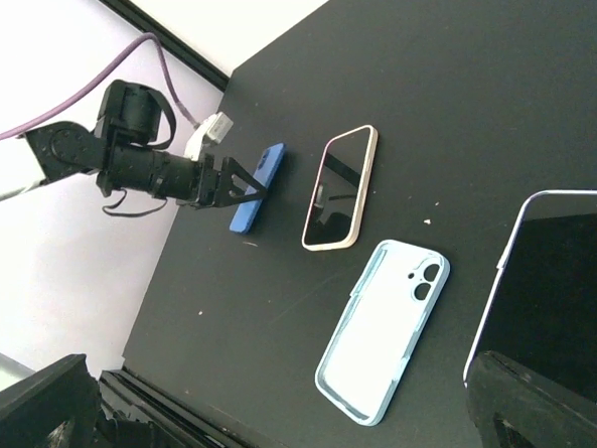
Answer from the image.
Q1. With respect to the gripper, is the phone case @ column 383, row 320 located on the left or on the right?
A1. Right.

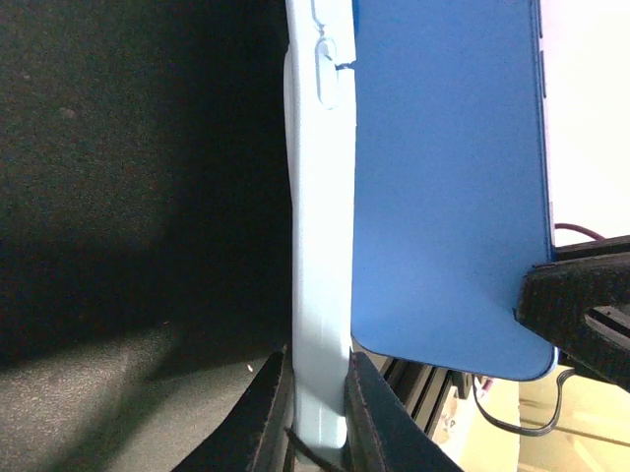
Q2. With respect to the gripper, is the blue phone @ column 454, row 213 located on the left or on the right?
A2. Right.

